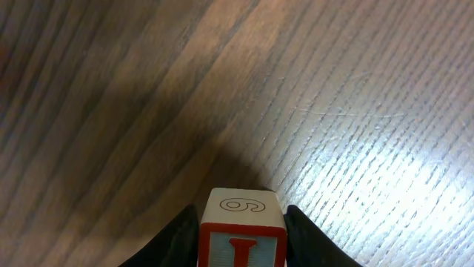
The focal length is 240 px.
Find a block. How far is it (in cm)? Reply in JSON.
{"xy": [242, 232], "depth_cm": 7.9}
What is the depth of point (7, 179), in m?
0.113
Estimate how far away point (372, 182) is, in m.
0.109
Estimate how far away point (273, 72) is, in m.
0.102
